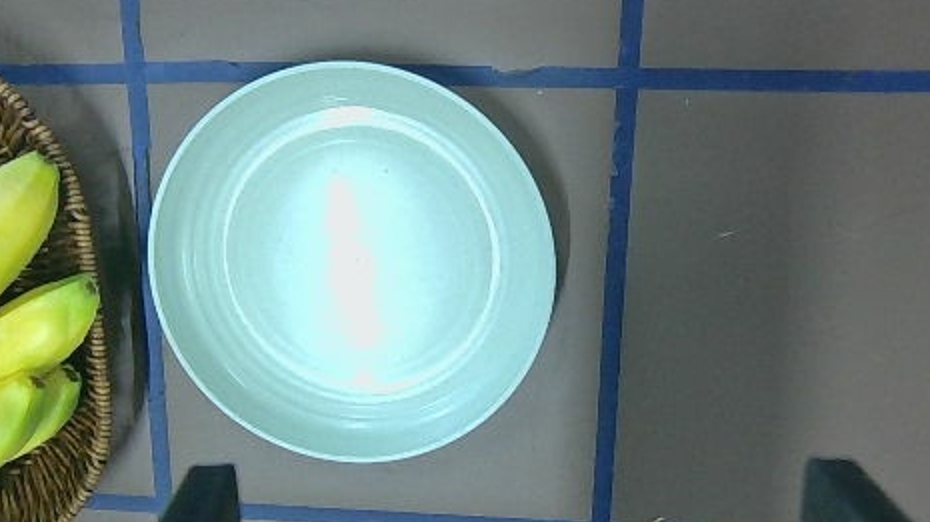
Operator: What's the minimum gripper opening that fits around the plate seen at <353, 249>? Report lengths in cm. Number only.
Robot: 19.7
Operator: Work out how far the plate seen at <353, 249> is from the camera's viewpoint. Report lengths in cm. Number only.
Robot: 46.4
